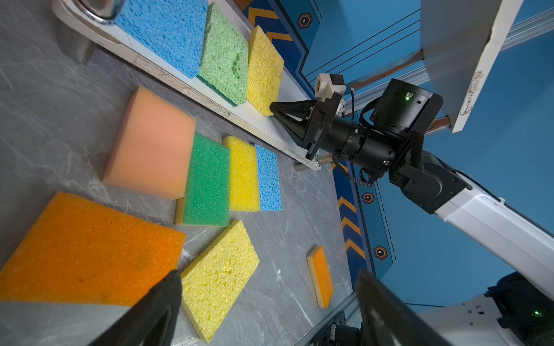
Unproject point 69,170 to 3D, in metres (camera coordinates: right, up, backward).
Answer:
(-0.177, -0.001, -0.171)

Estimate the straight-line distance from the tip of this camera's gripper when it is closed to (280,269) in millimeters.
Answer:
318

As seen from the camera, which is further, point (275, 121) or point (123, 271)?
point (275, 121)

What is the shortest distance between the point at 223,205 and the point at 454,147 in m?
0.82

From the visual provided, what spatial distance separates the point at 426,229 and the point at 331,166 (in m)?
0.39

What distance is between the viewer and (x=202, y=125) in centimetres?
30.6

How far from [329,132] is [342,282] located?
21.67 inches

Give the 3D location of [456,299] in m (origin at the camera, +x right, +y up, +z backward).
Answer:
(0.574, -0.373, -0.598)

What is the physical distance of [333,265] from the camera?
61.1 centimetres

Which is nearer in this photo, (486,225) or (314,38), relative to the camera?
(486,225)

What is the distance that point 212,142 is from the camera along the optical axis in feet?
0.94

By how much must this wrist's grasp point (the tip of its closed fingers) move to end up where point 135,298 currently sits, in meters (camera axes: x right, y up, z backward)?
(-0.118, -0.055, -0.078)

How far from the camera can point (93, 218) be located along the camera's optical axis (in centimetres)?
16.2

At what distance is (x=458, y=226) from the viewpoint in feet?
0.86

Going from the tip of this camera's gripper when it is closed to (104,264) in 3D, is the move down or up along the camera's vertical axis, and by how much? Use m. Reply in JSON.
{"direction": "down", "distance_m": 0.022}

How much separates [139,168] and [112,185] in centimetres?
3.4

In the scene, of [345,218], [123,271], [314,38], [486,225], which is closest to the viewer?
[123,271]

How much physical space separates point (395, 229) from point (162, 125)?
32.23 inches

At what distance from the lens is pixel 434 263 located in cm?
64.4

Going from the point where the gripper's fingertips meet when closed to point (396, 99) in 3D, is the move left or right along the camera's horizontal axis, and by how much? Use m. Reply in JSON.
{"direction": "right", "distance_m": 0.169}

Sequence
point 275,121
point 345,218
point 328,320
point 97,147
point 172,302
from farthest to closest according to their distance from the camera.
point 345,218
point 328,320
point 275,121
point 97,147
point 172,302

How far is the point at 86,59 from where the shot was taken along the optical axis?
0.20 meters

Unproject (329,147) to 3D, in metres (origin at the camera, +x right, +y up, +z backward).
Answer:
(0.094, 0.033, -0.307)

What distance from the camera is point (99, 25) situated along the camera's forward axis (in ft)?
0.51

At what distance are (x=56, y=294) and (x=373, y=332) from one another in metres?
0.20

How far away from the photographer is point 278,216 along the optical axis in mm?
417

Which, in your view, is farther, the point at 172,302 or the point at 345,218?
the point at 345,218
